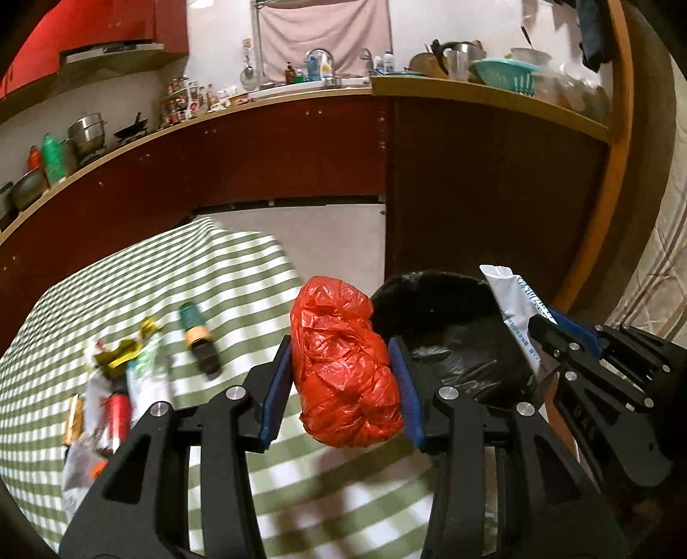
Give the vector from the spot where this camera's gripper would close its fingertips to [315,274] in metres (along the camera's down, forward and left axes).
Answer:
(-0.056, 1.101, 0.138)

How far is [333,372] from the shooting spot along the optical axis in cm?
9.6

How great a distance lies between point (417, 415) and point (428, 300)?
28.1 cm

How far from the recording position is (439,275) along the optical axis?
32.9 centimetres

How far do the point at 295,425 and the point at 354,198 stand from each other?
1743mm

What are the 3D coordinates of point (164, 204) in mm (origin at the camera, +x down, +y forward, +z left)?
(-511, 1472, 1245)

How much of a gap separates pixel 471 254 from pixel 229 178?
5.535ft

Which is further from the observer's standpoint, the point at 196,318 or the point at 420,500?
the point at 196,318

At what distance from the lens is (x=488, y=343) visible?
0.321 m

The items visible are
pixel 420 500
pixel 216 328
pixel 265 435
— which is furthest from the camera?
pixel 216 328

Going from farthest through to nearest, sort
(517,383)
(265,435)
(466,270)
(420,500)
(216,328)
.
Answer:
(466,270)
(517,383)
(216,328)
(420,500)
(265,435)

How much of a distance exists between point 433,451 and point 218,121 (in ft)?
6.278

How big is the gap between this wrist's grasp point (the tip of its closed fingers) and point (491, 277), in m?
0.126

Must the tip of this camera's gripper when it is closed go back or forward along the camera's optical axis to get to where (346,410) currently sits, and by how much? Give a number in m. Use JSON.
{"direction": "back", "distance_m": 0.041}

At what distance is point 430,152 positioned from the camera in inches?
18.12

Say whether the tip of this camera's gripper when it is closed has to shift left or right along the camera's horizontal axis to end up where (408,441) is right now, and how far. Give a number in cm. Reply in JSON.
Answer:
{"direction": "right", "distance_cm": 3.8}

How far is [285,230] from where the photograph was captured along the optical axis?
155.1 centimetres

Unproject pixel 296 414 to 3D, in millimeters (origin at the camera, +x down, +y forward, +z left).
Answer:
(86, 153, 31)

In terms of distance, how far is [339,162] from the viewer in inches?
61.34

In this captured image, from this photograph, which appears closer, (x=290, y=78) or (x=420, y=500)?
(x=420, y=500)

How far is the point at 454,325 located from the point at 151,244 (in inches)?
21.01

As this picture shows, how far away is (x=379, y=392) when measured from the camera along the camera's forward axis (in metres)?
0.091

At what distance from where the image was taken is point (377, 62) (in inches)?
58.99

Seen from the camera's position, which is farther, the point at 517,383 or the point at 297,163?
the point at 297,163

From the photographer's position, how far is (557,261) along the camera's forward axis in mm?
564

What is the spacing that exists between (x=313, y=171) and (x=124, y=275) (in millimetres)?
1467

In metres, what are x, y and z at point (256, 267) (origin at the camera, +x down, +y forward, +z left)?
(-0.013, 0.275, 0.096)
